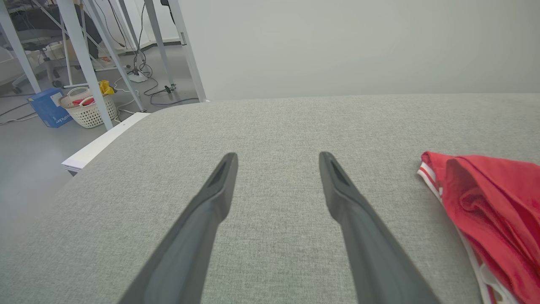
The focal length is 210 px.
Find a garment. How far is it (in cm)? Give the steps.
Position in the image: (486, 187)
Endpoints: (479, 156), (479, 282)
Size in pixels = 282 - 156 = 126 px
Real size: about 9.6 cm
Distance = focal length * real size / size in pixels = 210 * 9.6 / 126 = 16.0 cm
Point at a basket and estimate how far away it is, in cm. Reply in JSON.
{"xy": [85, 113], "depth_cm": 112.5}
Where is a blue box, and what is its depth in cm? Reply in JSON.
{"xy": [53, 114], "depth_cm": 120.6}
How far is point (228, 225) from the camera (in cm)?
19.5
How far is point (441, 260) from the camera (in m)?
0.153
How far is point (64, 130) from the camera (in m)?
1.224
